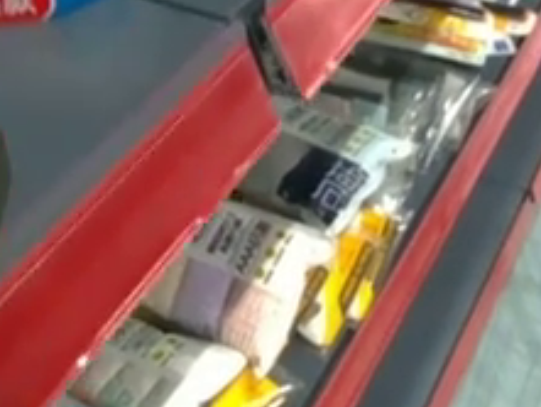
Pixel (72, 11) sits 0.316 m from the camera.
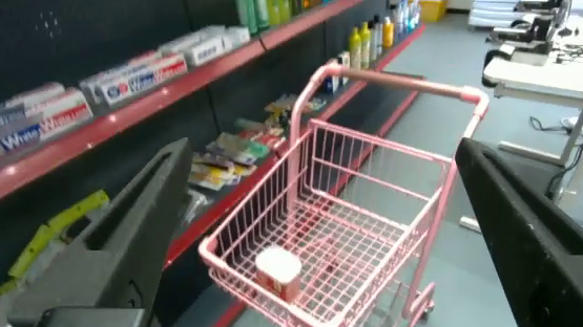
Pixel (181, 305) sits 1.239 m from the camera.
